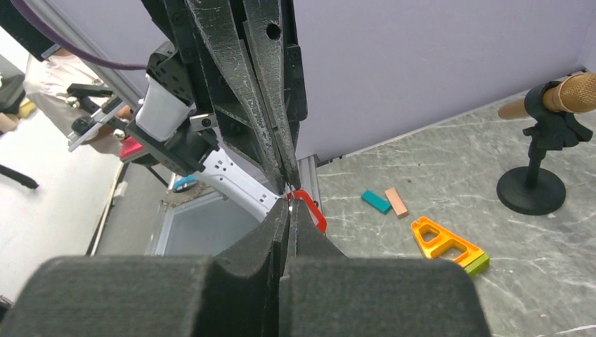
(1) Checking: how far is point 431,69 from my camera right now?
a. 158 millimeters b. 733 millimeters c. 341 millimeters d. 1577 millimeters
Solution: b
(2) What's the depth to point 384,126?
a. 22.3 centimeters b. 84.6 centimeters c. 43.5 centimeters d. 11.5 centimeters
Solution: b
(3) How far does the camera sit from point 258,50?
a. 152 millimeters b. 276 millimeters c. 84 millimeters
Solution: a
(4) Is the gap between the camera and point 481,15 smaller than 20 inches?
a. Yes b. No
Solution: b
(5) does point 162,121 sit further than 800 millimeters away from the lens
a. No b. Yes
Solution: a
